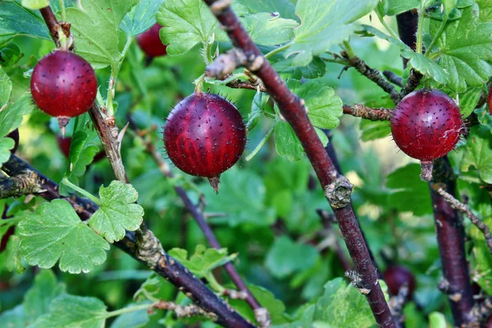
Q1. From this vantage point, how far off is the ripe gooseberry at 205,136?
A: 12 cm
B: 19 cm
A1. B

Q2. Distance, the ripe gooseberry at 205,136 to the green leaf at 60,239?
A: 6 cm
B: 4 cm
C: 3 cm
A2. B

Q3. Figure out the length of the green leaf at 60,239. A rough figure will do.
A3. 2 cm

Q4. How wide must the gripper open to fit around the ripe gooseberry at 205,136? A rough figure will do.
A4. 2 cm

